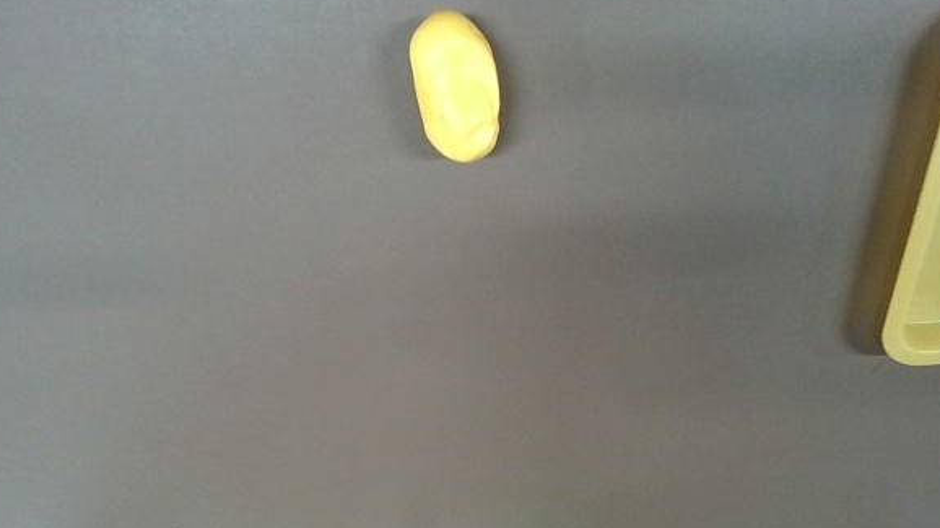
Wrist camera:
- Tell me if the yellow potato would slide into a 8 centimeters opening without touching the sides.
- yes
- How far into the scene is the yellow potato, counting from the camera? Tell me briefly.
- Somewhere near 39 centimeters.
